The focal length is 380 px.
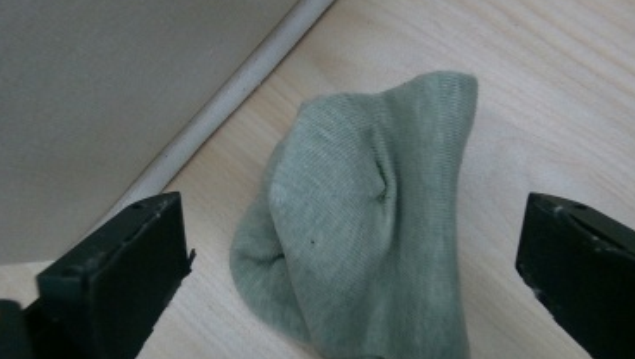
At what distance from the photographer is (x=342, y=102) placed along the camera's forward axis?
0.304 ft

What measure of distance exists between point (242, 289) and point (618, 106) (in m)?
0.148

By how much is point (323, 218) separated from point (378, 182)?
0.019m

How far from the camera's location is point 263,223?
0.120 metres

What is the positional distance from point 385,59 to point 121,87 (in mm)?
93

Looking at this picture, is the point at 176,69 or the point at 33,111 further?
the point at 176,69

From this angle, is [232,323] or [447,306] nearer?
[447,306]

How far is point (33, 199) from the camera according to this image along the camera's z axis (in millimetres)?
100

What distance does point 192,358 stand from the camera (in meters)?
0.134

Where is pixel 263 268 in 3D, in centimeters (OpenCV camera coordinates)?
(-1.8, 2.9, 12.1)

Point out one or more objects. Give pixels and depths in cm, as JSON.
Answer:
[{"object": "counter", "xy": [577, 90], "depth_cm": 13.6}, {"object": "long white bin", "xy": [83, 90], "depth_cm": 8.8}, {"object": "bunched grey-green sock", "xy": [368, 228], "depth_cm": 10.1}]

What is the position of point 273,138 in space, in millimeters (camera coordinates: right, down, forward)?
(-17, -15, 143)

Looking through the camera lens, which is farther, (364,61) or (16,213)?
(364,61)

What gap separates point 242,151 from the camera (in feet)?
0.472

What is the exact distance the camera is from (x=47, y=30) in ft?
0.236

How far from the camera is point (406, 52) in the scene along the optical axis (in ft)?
0.473

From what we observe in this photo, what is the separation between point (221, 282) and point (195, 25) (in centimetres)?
8.7

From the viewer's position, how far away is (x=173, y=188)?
0.472 feet
